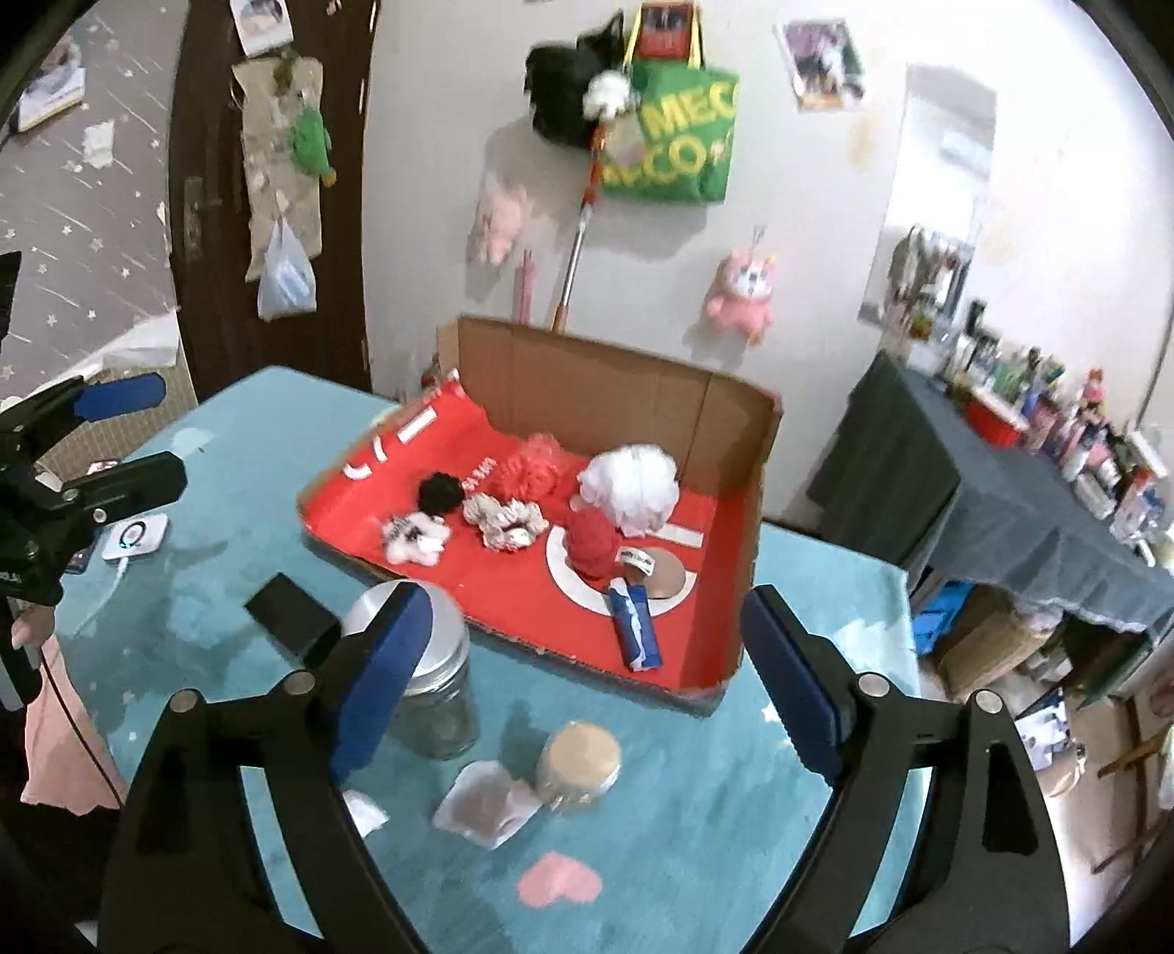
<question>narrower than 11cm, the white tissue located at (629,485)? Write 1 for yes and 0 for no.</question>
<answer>1</answer>
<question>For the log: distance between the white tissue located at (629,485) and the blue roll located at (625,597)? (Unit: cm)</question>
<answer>10.3</answer>
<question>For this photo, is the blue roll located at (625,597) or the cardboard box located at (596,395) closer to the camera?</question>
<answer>blue roll</answer>
